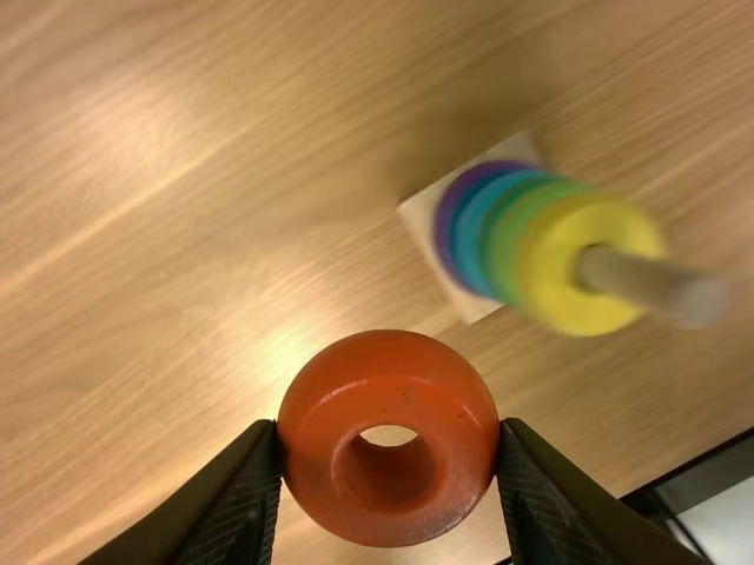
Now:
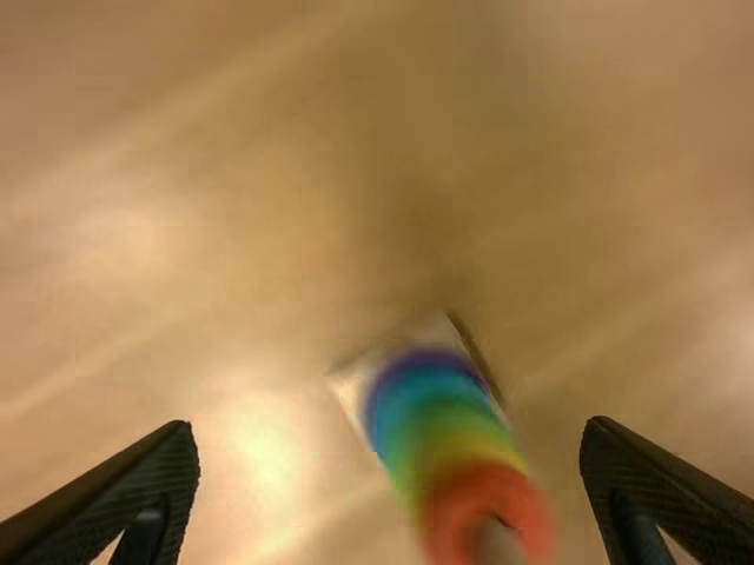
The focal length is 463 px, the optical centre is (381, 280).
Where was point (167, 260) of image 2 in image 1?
[220, 81]
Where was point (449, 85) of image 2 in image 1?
out of view
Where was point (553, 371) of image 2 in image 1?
[636, 201]
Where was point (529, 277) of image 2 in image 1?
[616, 94]
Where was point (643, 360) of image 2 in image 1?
[737, 189]
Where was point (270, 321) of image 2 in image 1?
[334, 148]
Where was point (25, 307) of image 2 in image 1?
[74, 138]
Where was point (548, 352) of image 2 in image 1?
[633, 180]
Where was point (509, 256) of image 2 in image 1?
[595, 69]
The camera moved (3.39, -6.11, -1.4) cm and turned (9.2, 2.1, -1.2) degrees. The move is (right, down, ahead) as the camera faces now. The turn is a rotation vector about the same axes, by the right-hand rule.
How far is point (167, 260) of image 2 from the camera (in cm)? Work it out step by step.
In image 1: (220, 81)
Lens distortion: small
Without the rotation = (220, 81) rotated by (-9.2, -2.1, 1.2) degrees = (213, 159)
Parallax in y = 159 − 260 = -101 px
Pixels from centre = 159 − 280 = -121 px
Depth = (focal length × move down − pixels from centre × move ahead) / parallax = (463 × (-6.11) − (-121) × (-1.4)) / (-101) = (-2828.93 − 169.4) / (-101) = -2998.33 / (-101) = 29.7 cm
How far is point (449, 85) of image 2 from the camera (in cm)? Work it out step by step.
In image 1: out of view, so can't triangulate
Depth by eye ≈ 30.0 cm
